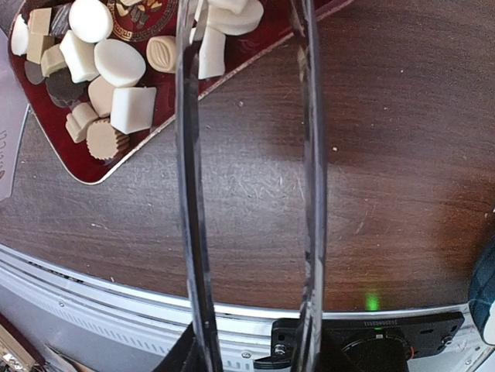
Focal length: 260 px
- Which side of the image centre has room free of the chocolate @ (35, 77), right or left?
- Right
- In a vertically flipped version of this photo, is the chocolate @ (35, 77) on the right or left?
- Left
